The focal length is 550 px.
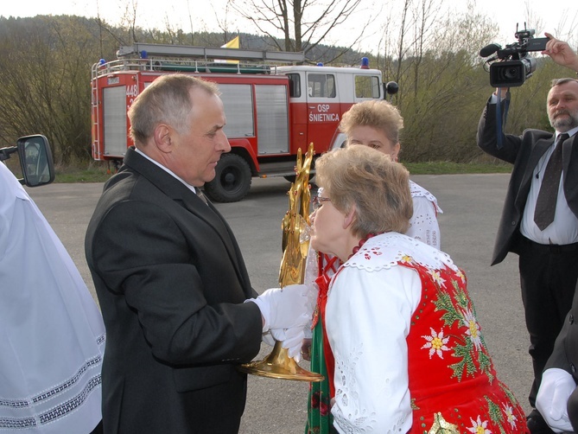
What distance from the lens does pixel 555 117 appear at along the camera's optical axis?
354cm

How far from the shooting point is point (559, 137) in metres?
3.49

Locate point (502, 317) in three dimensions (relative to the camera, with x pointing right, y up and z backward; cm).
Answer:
(179, -84, -465)

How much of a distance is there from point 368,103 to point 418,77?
59.4 ft

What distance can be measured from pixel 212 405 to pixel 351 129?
1.46 meters

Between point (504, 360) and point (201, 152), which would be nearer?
point (201, 152)

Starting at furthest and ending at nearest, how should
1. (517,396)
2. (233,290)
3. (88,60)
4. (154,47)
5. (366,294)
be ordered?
(88,60) > (154,47) > (517,396) > (233,290) > (366,294)

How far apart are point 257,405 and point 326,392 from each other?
151cm

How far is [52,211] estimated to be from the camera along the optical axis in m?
9.68

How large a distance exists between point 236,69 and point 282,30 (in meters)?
6.64

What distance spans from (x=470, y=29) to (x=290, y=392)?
62.0ft

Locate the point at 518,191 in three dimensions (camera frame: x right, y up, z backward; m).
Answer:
(1.46, 0.16, -3.51)

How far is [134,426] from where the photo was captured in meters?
1.71

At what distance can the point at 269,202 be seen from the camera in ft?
36.3

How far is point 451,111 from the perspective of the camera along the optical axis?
1976 centimetres

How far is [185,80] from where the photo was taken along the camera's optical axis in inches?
71.7

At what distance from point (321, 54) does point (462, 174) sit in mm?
6391

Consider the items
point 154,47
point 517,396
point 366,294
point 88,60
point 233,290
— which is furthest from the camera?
point 88,60

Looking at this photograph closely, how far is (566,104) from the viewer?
3.51 meters

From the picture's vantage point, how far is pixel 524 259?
3500 mm

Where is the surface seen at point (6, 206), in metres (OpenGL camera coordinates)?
(-0.79, 0.03, -1.52)

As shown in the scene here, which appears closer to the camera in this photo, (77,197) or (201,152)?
(201,152)

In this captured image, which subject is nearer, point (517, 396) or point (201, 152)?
point (201, 152)
